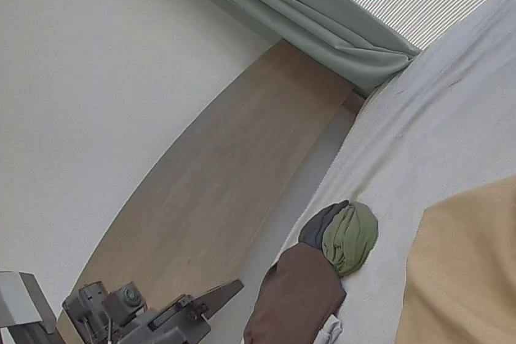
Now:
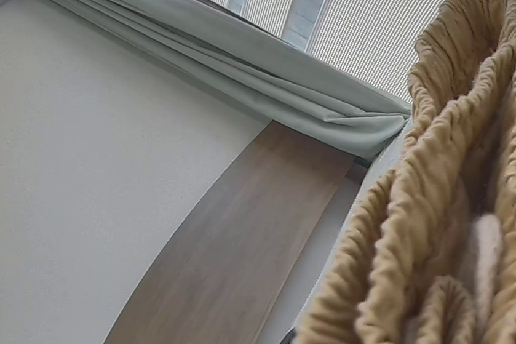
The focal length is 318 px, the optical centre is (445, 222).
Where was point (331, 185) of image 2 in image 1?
[329, 109]
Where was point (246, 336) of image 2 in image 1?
[246, 232]
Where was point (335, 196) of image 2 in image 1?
[332, 121]
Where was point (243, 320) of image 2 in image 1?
[245, 218]
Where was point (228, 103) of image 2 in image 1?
[238, 17]
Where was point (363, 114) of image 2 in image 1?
[371, 47]
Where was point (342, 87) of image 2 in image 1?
[357, 19]
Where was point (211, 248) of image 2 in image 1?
[218, 150]
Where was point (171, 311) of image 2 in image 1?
[177, 204]
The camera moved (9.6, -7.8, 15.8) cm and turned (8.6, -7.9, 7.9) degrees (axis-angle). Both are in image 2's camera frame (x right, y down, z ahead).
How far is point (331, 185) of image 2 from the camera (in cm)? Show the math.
Match in image 1: (329, 109)
Lens distortion: too large to triangulate
Estimated depth ≈ 118.9 cm
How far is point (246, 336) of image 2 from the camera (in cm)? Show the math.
Match in image 1: (246, 232)
Lens distortion: too large to triangulate
Estimated depth ≈ 78.3 cm
